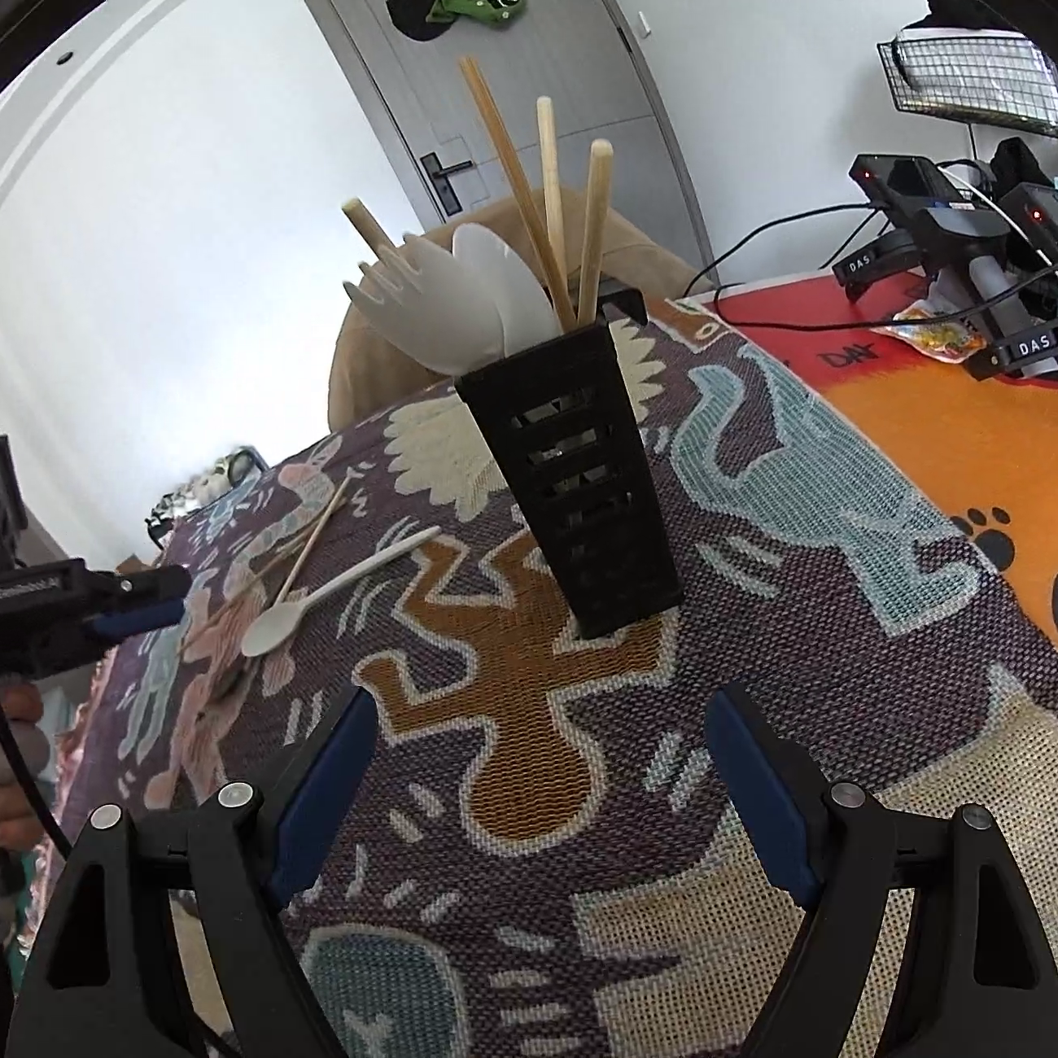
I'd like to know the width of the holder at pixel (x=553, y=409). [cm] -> 4.4
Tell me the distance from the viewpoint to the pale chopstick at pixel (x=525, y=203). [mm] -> 102
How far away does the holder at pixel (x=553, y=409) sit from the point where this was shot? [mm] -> 141
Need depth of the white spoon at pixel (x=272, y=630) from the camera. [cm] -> 28.8
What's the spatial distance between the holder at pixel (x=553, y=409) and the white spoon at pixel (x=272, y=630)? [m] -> 0.246
